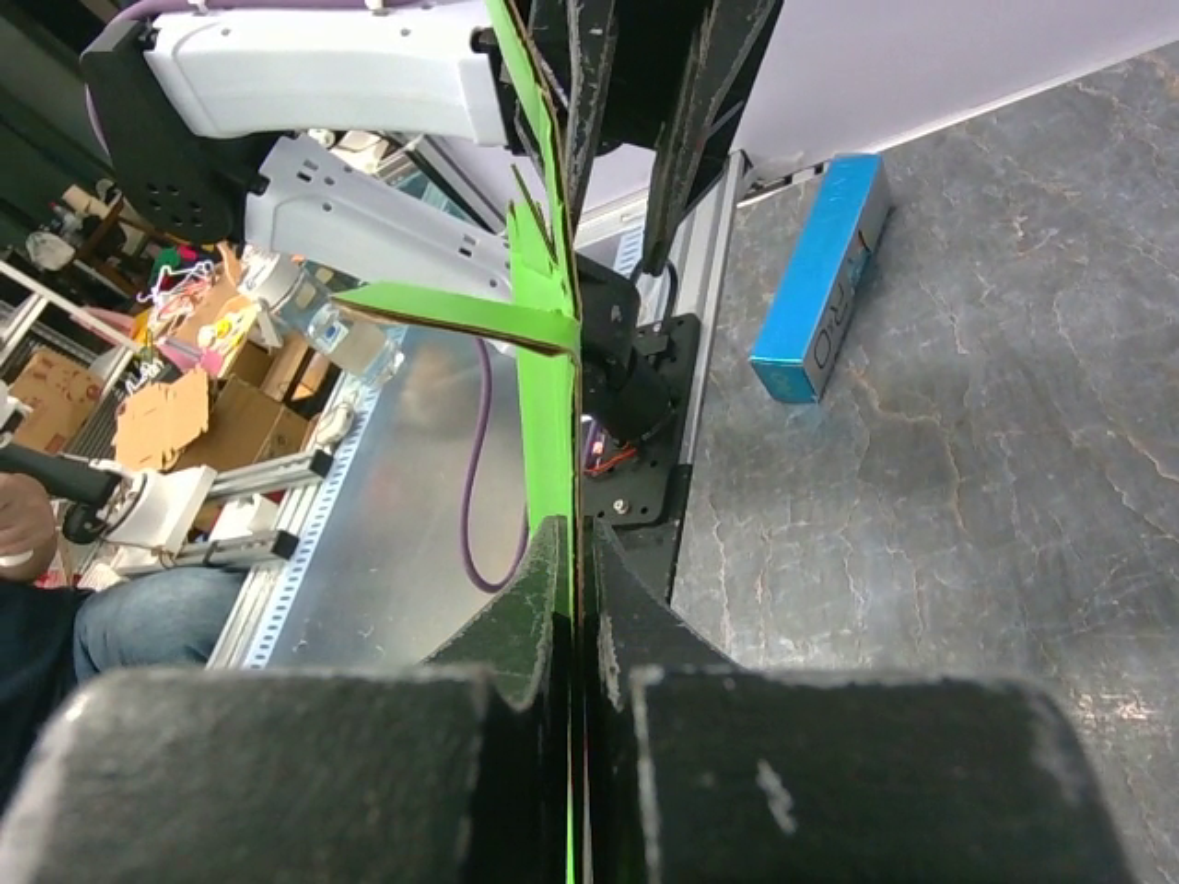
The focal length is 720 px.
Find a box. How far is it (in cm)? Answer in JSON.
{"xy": [813, 308], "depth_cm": 48.6}
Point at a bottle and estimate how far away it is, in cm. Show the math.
Location: (277, 280)
Endpoints: (241, 266), (398, 366)
Size in pixels = √((398 − 241)² + (366 − 266)²) = 186 px
Real size ≈ 21.0 cm
Depth = focal length × real size / size in pixels = 720 × 21.0 / 186 = 81.3 cm
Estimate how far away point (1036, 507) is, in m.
0.38
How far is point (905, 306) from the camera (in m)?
0.50
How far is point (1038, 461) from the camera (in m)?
0.40
